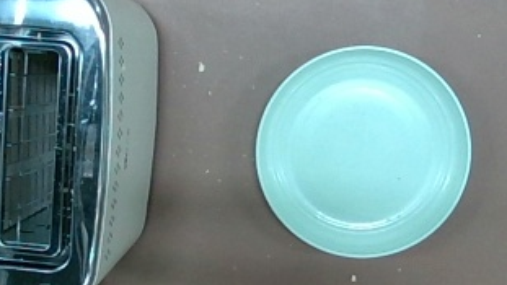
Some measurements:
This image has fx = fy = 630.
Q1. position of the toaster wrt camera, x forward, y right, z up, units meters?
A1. 0.420, -0.136, 0.060

